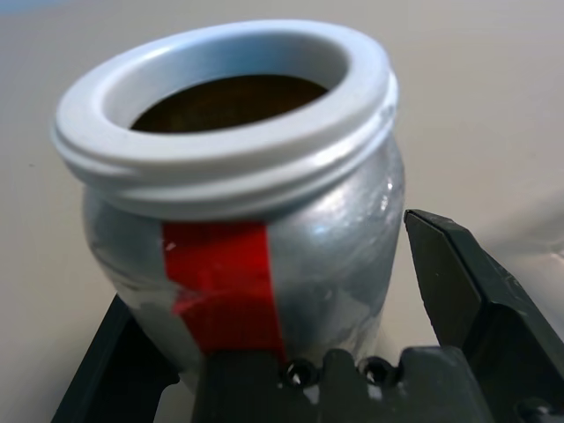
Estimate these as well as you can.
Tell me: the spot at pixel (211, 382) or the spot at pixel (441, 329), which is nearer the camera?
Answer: The spot at pixel (211, 382)
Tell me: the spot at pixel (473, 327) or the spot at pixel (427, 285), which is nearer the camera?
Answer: The spot at pixel (473, 327)
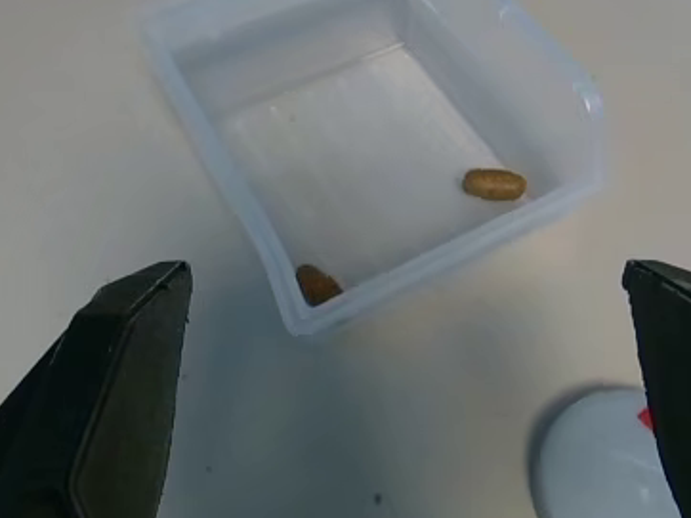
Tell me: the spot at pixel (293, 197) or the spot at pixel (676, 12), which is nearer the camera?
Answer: The spot at pixel (293, 197)
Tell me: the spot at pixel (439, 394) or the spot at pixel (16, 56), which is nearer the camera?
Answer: The spot at pixel (439, 394)
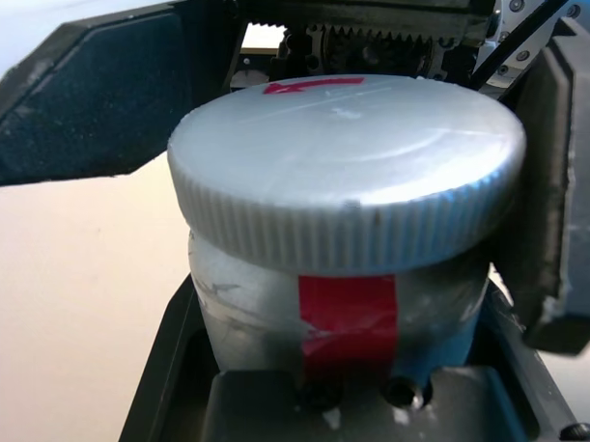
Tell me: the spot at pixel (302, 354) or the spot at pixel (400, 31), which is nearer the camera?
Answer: The spot at pixel (302, 354)
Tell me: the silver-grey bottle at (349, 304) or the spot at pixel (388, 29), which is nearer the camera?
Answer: The silver-grey bottle at (349, 304)
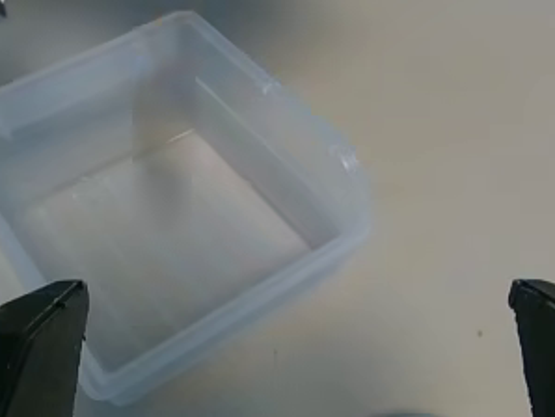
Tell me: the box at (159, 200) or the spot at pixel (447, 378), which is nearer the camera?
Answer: The spot at pixel (447, 378)
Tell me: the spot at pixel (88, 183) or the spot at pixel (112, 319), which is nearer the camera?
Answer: The spot at pixel (112, 319)
